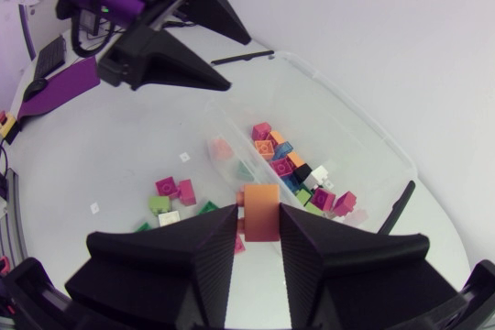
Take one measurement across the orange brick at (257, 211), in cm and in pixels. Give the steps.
True size ≈ 3.0 cm
Edges: (257, 183), (258, 241)
Size in the image = sqrt((258 - 257)^2 + (241 - 183)^2) = 58 px
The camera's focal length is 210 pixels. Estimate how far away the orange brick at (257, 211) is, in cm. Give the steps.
Distance from the camera = focal length * true size / size in the image = 210 * 3.0 / 58 = 10.9 cm
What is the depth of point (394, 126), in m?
0.492
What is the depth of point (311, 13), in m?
0.510
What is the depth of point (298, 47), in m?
0.613
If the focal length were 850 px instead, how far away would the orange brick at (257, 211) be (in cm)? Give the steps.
Distance from the camera = focal length * true size / size in the image = 850 * 3.0 / 58 = 44.0 cm
